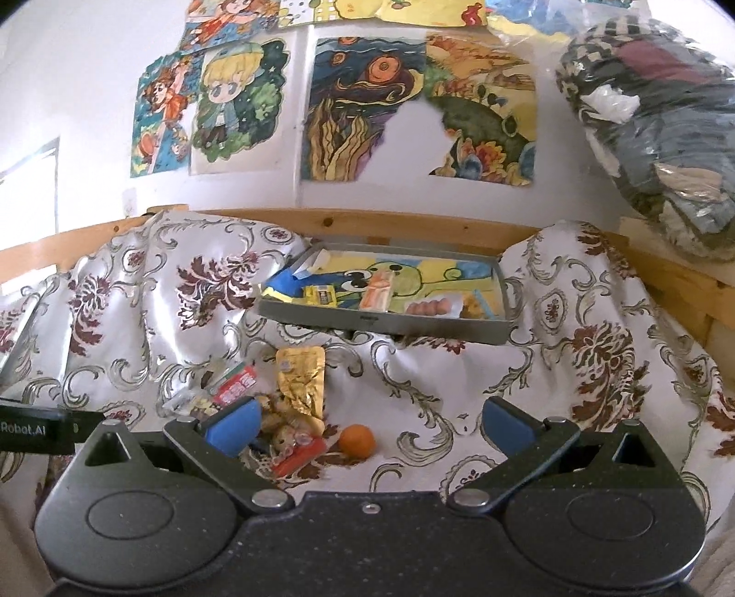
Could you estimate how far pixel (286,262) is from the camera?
Around 0.592 m

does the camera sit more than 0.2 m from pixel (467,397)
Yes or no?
Yes

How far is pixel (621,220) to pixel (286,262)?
Around 0.741 m

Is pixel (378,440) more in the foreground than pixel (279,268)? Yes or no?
Yes

